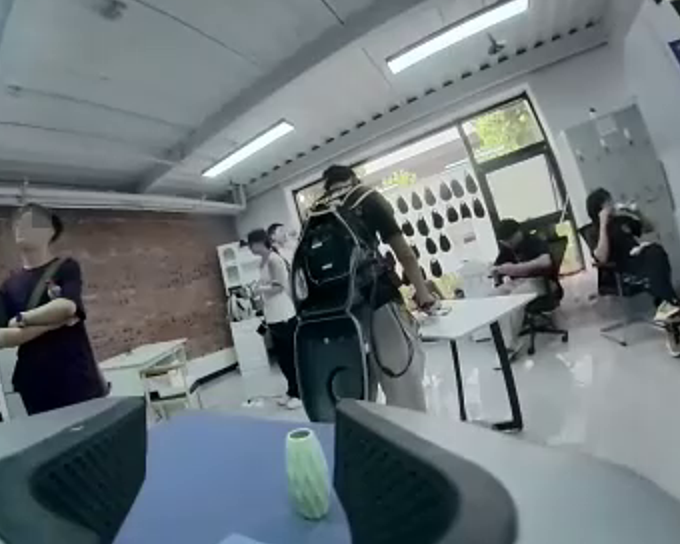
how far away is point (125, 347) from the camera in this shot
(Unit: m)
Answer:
2.908 meters
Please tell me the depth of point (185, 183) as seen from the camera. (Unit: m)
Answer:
3.882 meters
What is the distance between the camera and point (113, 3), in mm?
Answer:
1014 millimeters
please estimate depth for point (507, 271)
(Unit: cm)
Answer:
291.6 centimeters
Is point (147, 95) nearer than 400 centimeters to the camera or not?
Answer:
yes
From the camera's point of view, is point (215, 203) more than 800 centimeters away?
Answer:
no
